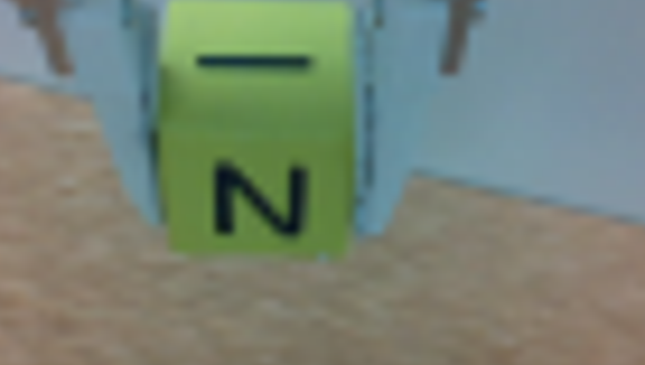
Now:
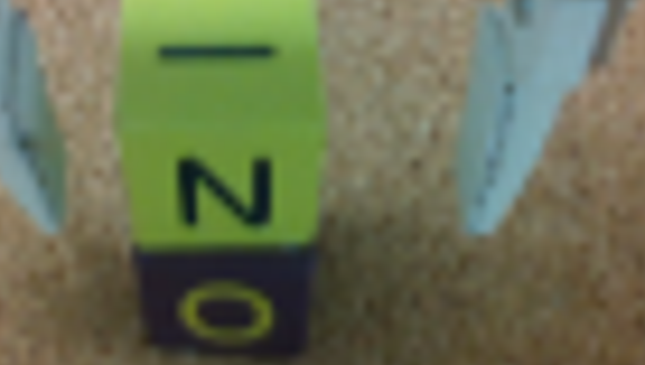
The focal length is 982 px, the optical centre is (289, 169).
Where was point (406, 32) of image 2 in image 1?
out of view
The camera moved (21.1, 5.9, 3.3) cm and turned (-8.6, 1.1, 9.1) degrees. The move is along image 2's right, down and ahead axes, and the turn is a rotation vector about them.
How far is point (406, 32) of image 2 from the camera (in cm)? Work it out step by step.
In image 1: out of view, so can't triangulate
Estimated depth: about 26.2 cm
